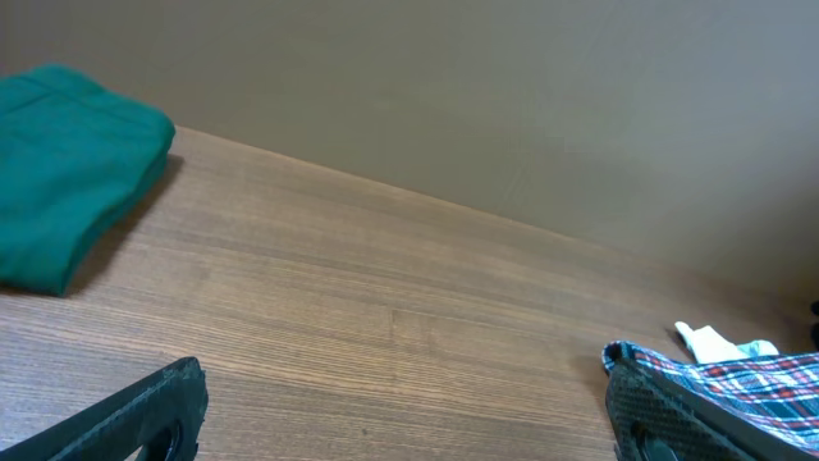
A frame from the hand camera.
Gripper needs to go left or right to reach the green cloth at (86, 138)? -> Easy: left.
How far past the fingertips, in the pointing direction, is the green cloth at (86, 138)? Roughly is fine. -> Around 12in forward.
